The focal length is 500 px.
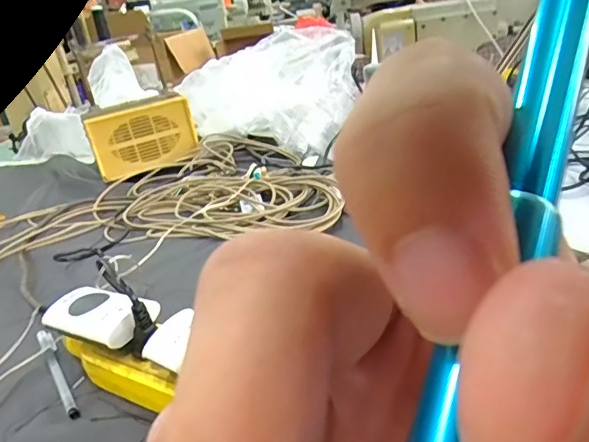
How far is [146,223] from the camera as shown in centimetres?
71.2

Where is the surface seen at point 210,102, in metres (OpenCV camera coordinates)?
(-0.167, -0.234, 0.997)

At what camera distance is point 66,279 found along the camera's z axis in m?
0.618

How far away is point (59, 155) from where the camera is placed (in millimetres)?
1056

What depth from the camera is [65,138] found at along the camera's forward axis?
1051mm

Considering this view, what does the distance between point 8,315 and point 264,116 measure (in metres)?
0.512

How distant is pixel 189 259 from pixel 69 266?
0.493 feet

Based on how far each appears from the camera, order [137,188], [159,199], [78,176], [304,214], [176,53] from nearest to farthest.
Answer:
[304,214] < [159,199] < [137,188] < [78,176] < [176,53]

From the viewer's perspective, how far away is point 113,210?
30.75 inches

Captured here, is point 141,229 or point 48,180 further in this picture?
point 48,180

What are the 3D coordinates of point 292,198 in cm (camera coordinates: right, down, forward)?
(-0.3, -3.0, 67.5)

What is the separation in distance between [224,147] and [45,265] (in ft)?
1.187

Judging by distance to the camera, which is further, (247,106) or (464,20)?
(464,20)

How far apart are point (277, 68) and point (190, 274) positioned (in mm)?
498

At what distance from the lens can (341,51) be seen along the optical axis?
872 millimetres

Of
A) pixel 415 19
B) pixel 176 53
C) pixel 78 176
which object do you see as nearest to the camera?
pixel 78 176

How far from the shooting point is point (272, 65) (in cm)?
98.6

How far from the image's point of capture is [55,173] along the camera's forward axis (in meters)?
0.963

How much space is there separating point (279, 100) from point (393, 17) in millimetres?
325

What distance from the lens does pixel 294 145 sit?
0.857m

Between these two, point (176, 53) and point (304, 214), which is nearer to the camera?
point (304, 214)

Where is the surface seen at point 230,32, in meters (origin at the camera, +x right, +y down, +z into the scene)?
(-0.253, -0.745, 1.995)

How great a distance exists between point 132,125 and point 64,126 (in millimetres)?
260
